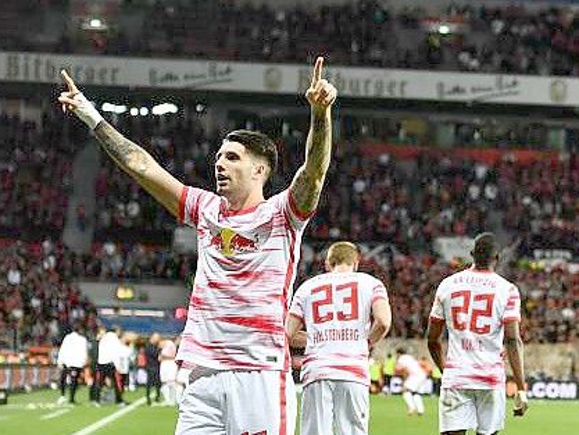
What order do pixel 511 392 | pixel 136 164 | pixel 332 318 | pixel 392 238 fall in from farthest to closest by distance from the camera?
pixel 392 238 → pixel 511 392 → pixel 332 318 → pixel 136 164

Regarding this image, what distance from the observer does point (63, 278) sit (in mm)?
56385

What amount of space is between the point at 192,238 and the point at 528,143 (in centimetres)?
1490

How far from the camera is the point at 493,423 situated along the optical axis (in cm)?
1354

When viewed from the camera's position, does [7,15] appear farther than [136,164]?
Yes

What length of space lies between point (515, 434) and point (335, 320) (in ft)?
55.4

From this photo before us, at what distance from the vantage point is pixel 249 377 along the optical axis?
7845 mm

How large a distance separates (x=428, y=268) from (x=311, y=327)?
142 ft

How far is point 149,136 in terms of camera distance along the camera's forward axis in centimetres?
6243

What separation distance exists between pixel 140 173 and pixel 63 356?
3150 cm

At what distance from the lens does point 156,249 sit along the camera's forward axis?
5947 centimetres

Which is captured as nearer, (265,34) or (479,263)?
(479,263)

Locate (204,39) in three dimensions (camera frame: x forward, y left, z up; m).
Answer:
(63.14, 3.20, 6.73)

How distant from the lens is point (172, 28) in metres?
63.5

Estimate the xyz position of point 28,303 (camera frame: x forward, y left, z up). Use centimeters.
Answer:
(5411, 842, -279)

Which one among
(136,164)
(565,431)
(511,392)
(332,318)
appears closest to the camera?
(136,164)

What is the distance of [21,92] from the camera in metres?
65.1

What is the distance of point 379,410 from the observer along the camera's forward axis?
38.7m

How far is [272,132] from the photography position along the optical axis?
64.2 metres

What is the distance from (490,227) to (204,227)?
176 ft

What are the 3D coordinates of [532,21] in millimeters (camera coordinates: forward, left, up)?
(65595, -9672, 7807)

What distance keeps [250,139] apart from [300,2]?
5794cm
